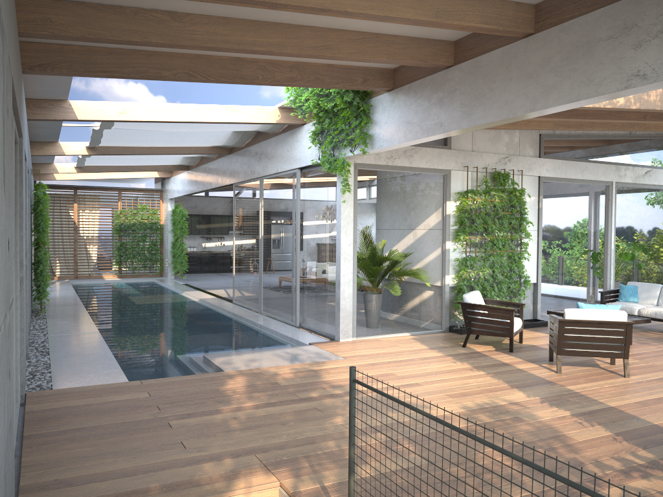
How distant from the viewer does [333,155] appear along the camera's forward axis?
837cm

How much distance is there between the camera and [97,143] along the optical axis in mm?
11062

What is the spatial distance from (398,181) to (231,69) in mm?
3546

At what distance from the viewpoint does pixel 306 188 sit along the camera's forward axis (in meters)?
9.74

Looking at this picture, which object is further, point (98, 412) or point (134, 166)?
point (134, 166)

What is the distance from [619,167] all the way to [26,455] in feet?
36.0

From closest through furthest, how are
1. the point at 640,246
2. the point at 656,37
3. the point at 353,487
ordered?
the point at 353,487
the point at 656,37
the point at 640,246

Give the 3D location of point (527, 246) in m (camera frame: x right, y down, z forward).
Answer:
(3.35, -0.03, 9.82)

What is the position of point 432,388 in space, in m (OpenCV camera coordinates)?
(1.05, 1.46, 5.96)

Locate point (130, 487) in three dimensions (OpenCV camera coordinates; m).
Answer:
(-1.26, 1.50, 3.60)

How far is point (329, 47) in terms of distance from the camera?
18.0 feet

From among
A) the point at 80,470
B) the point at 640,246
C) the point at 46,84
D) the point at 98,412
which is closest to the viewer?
the point at 80,470

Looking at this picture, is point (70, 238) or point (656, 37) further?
point (70, 238)

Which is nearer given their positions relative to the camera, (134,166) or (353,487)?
(353,487)

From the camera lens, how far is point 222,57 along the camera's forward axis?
621cm

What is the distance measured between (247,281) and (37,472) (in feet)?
27.9

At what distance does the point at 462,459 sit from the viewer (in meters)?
4.09

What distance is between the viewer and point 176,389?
585 cm

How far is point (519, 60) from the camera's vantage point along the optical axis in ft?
17.3

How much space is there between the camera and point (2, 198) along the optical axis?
7.55 feet

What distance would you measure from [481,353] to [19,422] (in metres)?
5.47

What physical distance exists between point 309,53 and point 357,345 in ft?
14.2

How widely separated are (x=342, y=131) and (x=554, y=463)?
5425 mm
